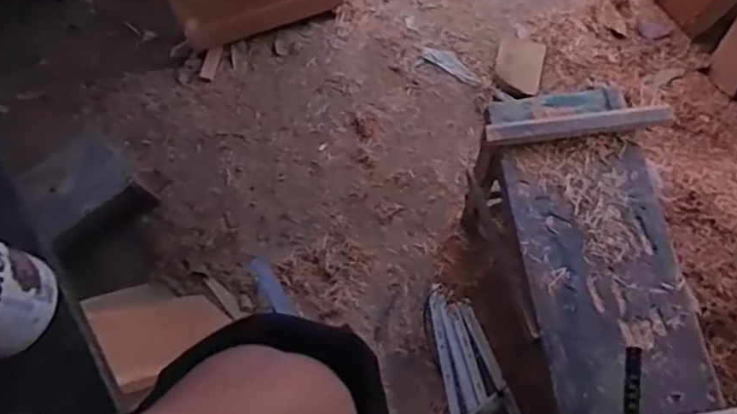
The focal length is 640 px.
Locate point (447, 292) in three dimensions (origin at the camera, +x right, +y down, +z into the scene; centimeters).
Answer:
(19.9, 20.8, 160.4)

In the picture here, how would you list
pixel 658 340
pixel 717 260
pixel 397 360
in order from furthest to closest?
pixel 397 360
pixel 717 260
pixel 658 340

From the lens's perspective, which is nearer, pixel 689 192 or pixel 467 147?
pixel 689 192

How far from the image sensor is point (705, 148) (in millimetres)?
1557

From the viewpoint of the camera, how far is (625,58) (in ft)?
5.675

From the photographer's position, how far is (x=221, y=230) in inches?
68.71

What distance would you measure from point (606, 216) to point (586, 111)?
20.3cm

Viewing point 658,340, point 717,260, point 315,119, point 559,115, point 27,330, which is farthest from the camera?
point 315,119

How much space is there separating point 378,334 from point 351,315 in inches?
3.16

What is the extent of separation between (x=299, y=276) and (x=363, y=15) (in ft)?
2.638

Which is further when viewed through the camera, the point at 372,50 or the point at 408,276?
the point at 372,50

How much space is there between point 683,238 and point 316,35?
116.1cm

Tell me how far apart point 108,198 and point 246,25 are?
61.8 centimetres

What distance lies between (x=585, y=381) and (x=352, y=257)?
0.763 meters

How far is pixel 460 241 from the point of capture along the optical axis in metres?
1.637

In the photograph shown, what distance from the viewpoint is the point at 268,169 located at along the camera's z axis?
1.772 m

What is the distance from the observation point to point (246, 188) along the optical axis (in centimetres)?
177.1

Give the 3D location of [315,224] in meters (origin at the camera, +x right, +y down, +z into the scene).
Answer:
(-0.136, 0.041, 1.715)

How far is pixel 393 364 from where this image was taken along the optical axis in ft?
5.178

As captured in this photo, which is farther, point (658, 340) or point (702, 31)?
point (702, 31)

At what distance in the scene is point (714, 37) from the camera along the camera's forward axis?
1658 millimetres

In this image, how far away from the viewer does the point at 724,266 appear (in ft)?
4.281

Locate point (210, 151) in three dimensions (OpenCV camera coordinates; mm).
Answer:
(-433, -158, 1818)
